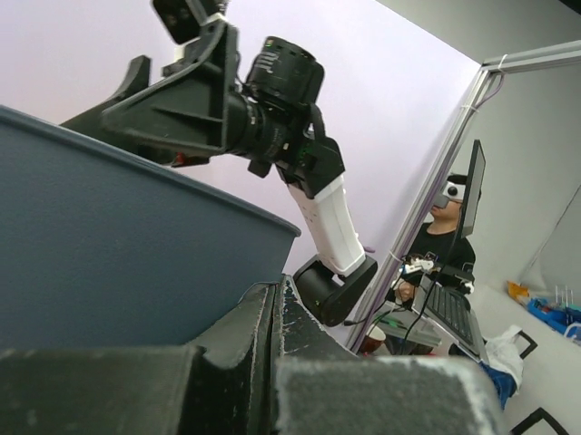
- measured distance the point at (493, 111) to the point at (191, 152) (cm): 267.2
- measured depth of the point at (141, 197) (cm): 10.3
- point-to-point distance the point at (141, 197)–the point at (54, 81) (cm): 77.0
